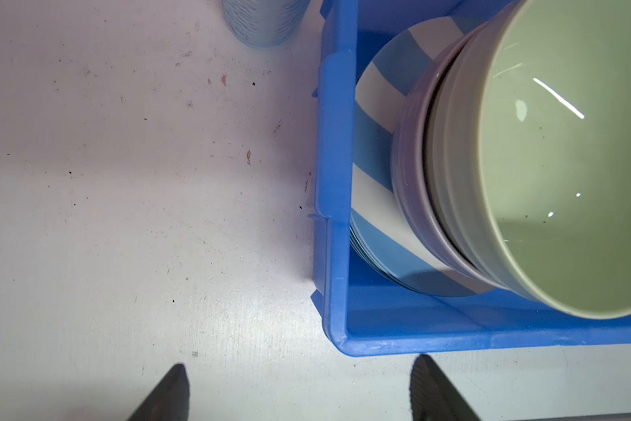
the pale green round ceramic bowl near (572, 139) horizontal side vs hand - right
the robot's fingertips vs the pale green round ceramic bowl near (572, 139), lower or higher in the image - lower
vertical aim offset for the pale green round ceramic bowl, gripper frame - 3.8 cm up
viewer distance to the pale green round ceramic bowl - 19.4 cm
